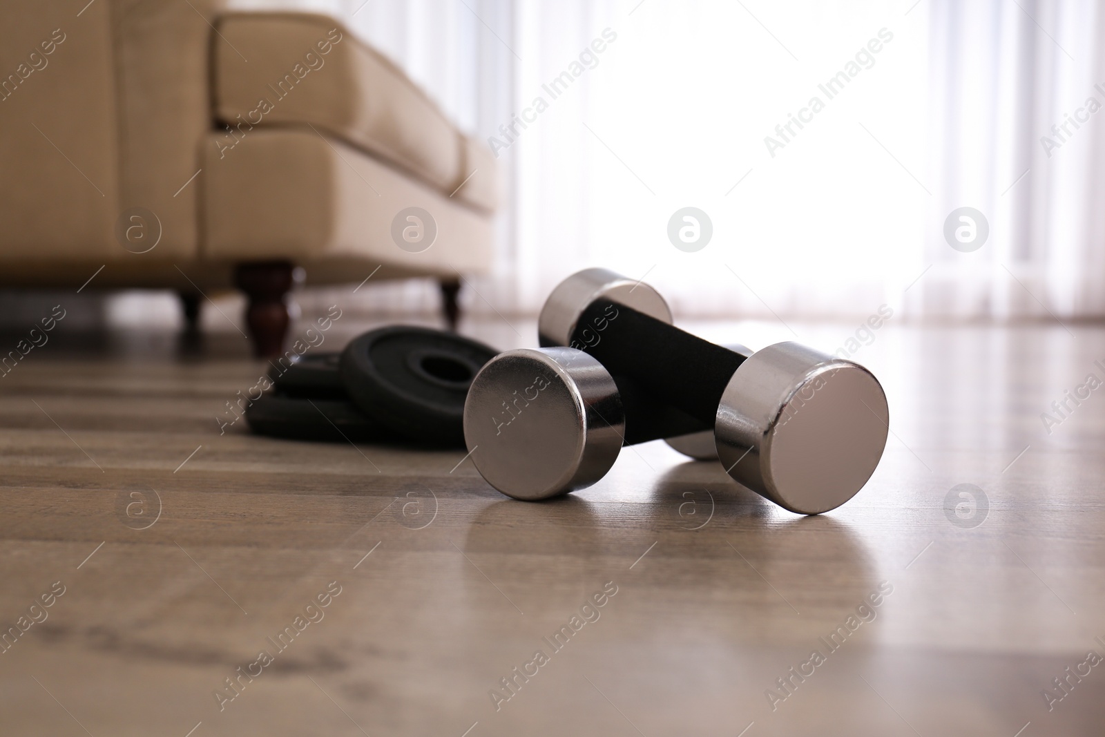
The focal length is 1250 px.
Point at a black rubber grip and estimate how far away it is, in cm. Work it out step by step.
Position in the image: (657, 359)
Opposite edges: (579, 320), (721, 394)
Size in the image = sqrt((721 - 579)^2 + (394 - 320)^2) = 160 px
Physical size ≈ 7.8 cm
Distance = focal length * physical size / size in the image = 1250 * 7.8 / 160 = 60.9 cm
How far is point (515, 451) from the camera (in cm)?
55.9
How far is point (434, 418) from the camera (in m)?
0.672
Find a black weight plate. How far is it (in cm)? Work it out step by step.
Position in the image: (414, 380)
Opposite edges: (342, 361), (467, 394)
Size in the image = sqrt((467 - 342)^2 + (394 - 361)^2) = 129 px
Physical size ≈ 7.3 cm
Distance = focal length * physical size / size in the image = 1250 * 7.3 / 129 = 70.7 cm
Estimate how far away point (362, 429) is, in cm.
70.1
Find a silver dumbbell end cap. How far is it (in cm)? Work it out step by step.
Position in the image: (802, 427)
Opposite edges: (721, 403), (882, 451)
Size in the image = sqrt((882 - 721)^2 + (451 - 403)^2) = 168 px
Physical size ≈ 7.1 cm
Distance = focal length * physical size / size in the image = 1250 * 7.1 / 168 = 52.8 cm
